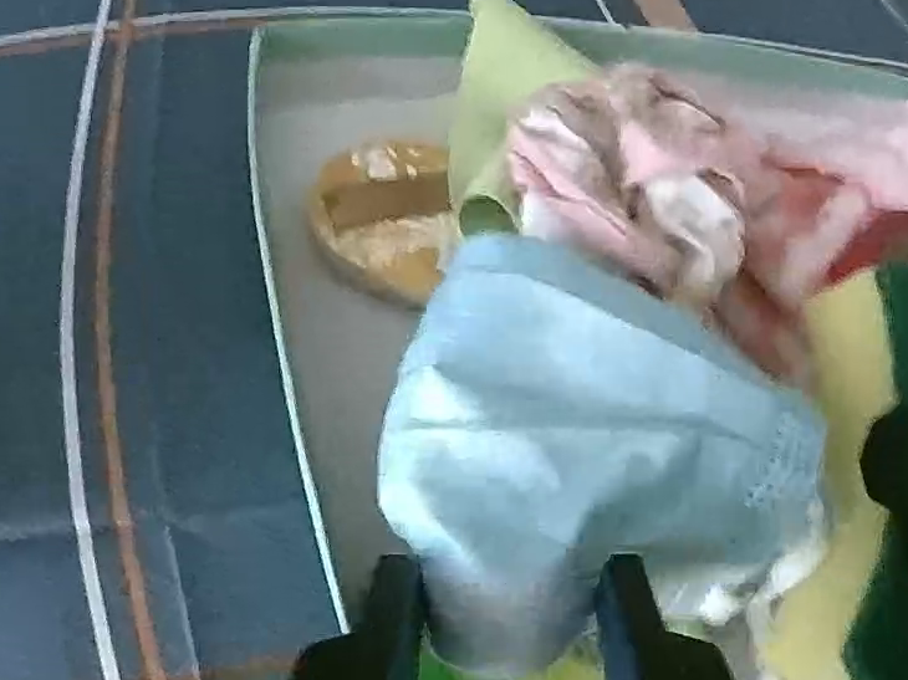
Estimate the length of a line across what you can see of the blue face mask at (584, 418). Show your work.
Actual span ≈ 6.6 cm
Edges: (381, 508), (739, 351)
Span in the image = √((739 − 381)² + (508 − 351)²) = 391 px
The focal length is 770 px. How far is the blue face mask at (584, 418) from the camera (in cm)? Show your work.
Depth = focal length × actual span ÷ span in the image = 770 × 6.6 ÷ 391 = 13.0 cm
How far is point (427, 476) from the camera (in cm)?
11.8
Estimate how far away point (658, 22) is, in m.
0.298
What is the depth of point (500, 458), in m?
0.118
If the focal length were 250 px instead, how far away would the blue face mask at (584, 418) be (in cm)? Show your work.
Depth = focal length × actual span ÷ span in the image = 250 × 6.6 ÷ 391 = 4.2 cm
